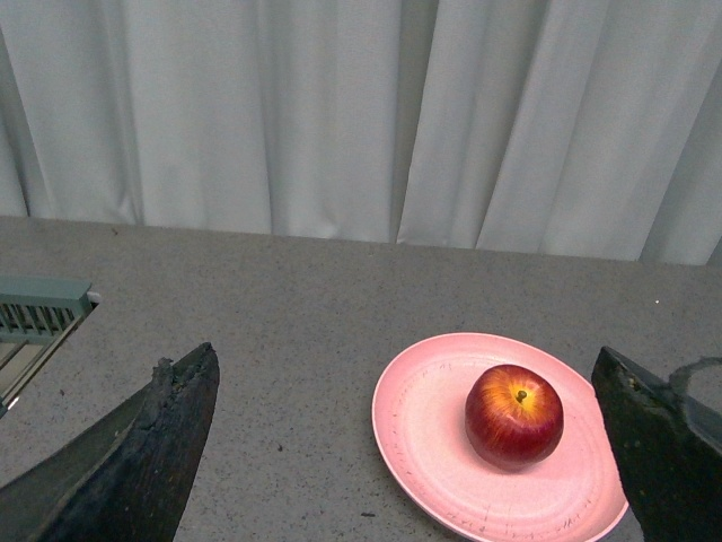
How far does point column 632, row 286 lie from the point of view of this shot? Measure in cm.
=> 66.5
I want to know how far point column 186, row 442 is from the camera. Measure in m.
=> 0.084
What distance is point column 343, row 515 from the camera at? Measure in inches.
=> 13.8
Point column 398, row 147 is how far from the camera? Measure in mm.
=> 652
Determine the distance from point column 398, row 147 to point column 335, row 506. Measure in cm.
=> 48.0
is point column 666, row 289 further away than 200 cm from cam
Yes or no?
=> No
